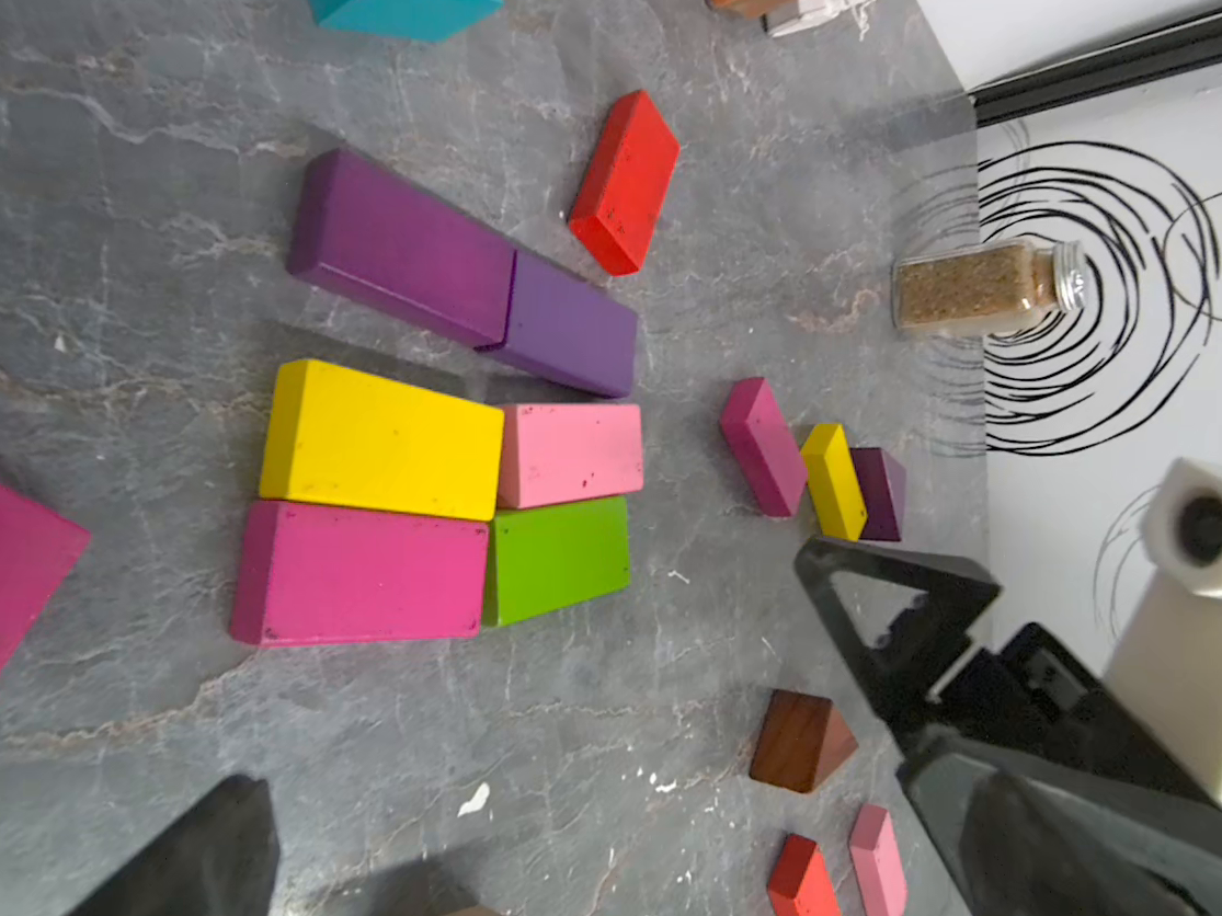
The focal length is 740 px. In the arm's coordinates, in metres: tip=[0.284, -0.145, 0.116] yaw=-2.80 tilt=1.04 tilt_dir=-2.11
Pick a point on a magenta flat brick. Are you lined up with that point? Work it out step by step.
Magenta flat brick: at (356, 570)
Going straight down, the gripper lands at: (218, 673)
Offset right in the image ≈ 0.023 m
Offset up in the image ≈ 0.019 m
Image right, in the arm's axes = (cos(yaw), sin(yaw)) = (cos(-2.80), sin(-2.80)) = (-0.942, -0.335)
Image up, in the arm's axes = (-sin(yaw), cos(yaw)) = (0.335, -0.942)
Move = offset right · image right + offset up · image up = 0.023 · (-0.942, -0.335) + 0.019 · (0.335, -0.942) = (-0.015, -0.026) m
Goal = tip + move = (0.284, -0.145) + (-0.015, -0.026) = (0.269, -0.171) m
Length of the move = √((-0.015)² + (-0.026)²) = 0.030 m
Lined up (within 0.02 m)? 0.030 ≥ 0.02, so no
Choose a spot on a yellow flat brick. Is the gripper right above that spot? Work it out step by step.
Yellow flat brick: at (381, 438)
Going straight down, the gripper lands at: (218, 673)
Offset right in the image ≈ 0.029 m
Offset up in the image ≈ 0.048 m
Image right, in the arm's axes = (cos(yaw), sin(yaw)) = (cos(-2.80), sin(-2.80)) = (-0.942, -0.335)
Image up, in the arm's axes = (-sin(yaw), cos(yaw)) = (0.335, -0.942)
Move = offset right · image right + offset up · image up = 0.029 · (-0.942, -0.335) + 0.048 · (0.335, -0.942) = (-0.011, -0.055) m
Goal = tip + move = (0.284, -0.145) + (-0.011, -0.055) = (0.273, -0.200) m
Length of the move = √((-0.011)² + (-0.055)²) = 0.056 m
Lined up (within 0.02 m)? 0.056 ≥ 0.02, so no
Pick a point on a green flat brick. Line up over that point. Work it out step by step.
Green flat brick: at (557, 557)
Going straight down, the gripper lands at: (218, 673)
Offset right in the image ≈ 0.092 m
Offset up in the image ≈ 0.017 m
Image right, in the arm's axes = (cos(yaw), sin(yaw)) = (cos(-2.80), sin(-2.80)) = (-0.942, -0.335)
Image up, in the arm's axes = (-sin(yaw), cos(yaw)) = (0.335, -0.942)
Move = offset right · image right + offset up · image up = 0.092 · (-0.942, -0.335) + 0.017 · (0.335, -0.942) = (-0.081, -0.047) m
Goal = tip + move = (0.284, -0.145) + (-0.081, -0.047) = (0.203, -0.192) m
Length of the move = √((-0.081)² + (-0.047)²) = 0.094 m
Lined up before the move (within 0.02 m)? 0.094 ≥ 0.02, so no
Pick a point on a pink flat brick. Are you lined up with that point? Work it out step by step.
Pink flat brick: at (570, 455)
Going straight down, the gripper lands at: (218, 673)
Offset right in the image ≈ 0.097 m
Offset up in the image ≈ 0.046 m
Image right, in the arm's axes = (cos(yaw), sin(yaw)) = (cos(-2.80), sin(-2.80)) = (-0.942, -0.335)
Image up, in the arm's axes = (-sin(yaw), cos(yaw)) = (0.335, -0.942)
Move = offset right · image right + offset up · image up = 0.097 · (-0.942, -0.335) + 0.046 · (0.335, -0.942) = (-0.076, -0.076) m
Goal = tip + move = (0.284, -0.145) + (-0.076, -0.076) = (0.208, -0.221) m
Length of the move = √((-0.076)² + (-0.076)²) = 0.107 m
Lined up (within 0.02 m)? 0.107 ≥ 0.02, so no
